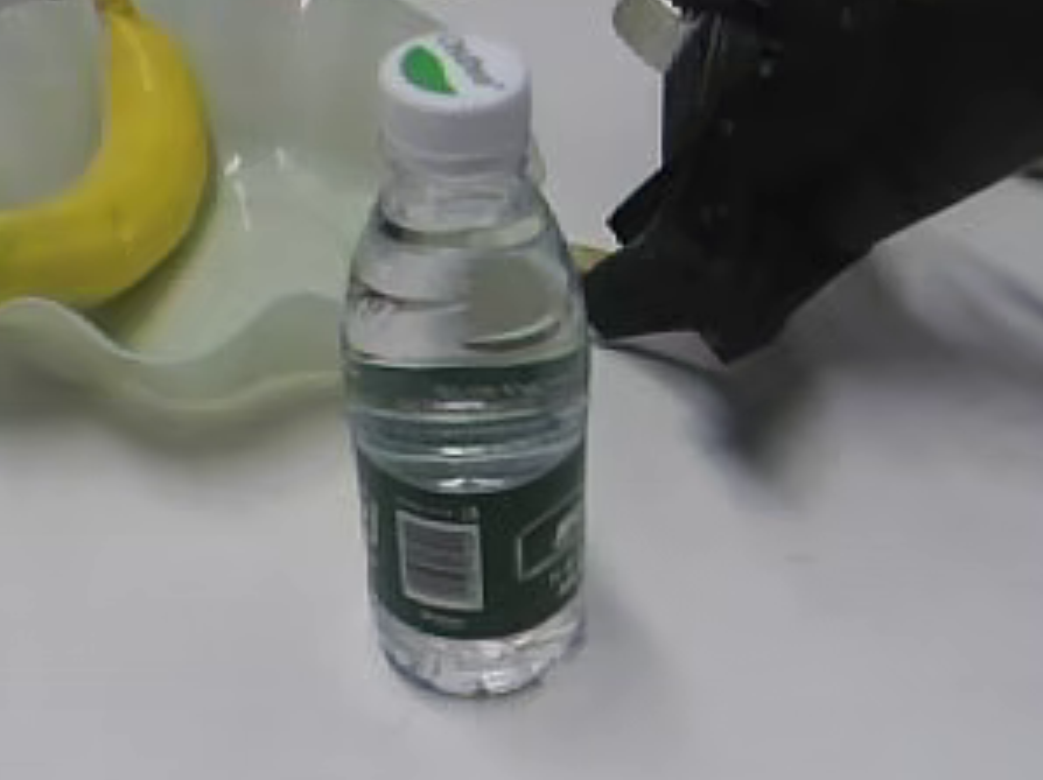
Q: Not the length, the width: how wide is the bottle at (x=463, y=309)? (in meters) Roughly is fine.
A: 0.06
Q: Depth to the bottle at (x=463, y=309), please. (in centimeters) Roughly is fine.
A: 38
